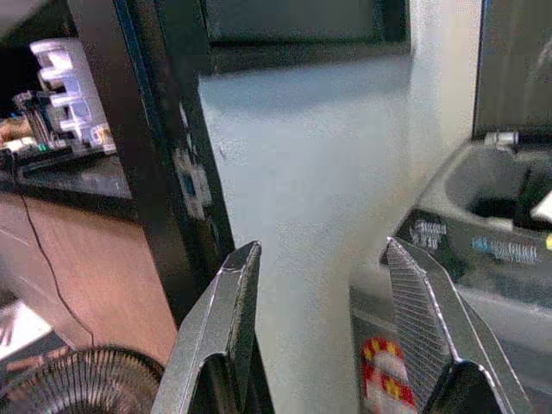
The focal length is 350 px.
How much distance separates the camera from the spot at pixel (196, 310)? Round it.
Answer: 8 centimeters
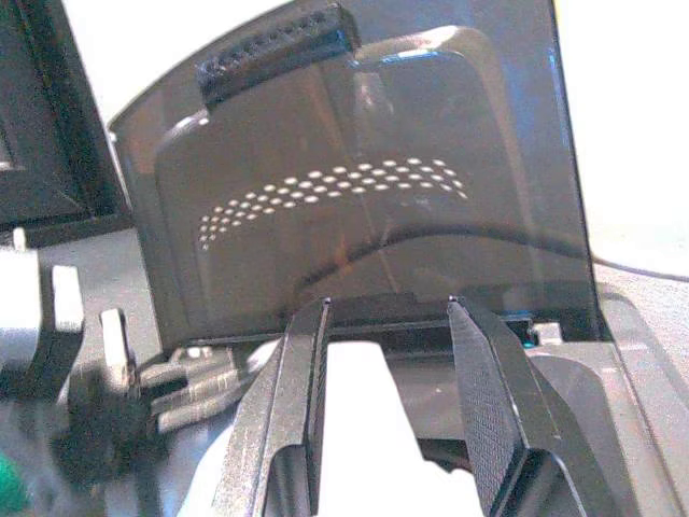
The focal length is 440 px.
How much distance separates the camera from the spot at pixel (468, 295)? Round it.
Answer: 37 centimeters
